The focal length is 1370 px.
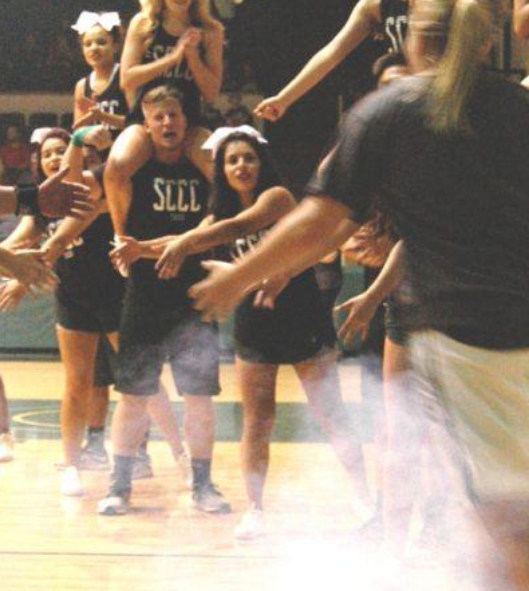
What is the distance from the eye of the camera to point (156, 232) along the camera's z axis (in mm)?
5458

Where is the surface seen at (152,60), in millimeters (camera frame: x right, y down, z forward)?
(-491, -1023, 5926)

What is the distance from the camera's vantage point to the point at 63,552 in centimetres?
465

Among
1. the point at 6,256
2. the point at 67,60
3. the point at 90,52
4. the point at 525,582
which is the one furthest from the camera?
the point at 67,60

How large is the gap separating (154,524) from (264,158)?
145 cm

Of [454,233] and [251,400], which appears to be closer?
[454,233]

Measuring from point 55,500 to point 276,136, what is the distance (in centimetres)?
1475

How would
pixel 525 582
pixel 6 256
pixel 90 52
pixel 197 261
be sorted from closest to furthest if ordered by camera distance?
pixel 525 582, pixel 6 256, pixel 197 261, pixel 90 52

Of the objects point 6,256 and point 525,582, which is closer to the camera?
point 525,582

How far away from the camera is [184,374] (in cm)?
532

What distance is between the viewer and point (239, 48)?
66.5ft

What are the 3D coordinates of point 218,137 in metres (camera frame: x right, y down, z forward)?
(-0.17, -0.60, 5.15)

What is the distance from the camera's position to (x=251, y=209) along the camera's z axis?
4629 millimetres

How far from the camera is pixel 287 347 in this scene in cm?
500

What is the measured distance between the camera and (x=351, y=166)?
104 inches

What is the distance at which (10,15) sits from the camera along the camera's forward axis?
21.3m

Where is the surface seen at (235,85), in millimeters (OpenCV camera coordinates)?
(-424, -3026, 19571)

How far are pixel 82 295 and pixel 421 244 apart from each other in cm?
342

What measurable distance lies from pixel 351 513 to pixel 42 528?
122cm

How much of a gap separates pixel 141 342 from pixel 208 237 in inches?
49.8

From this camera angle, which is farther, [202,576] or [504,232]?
[202,576]

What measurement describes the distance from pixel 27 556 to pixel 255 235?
1.47m

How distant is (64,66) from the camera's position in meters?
20.2
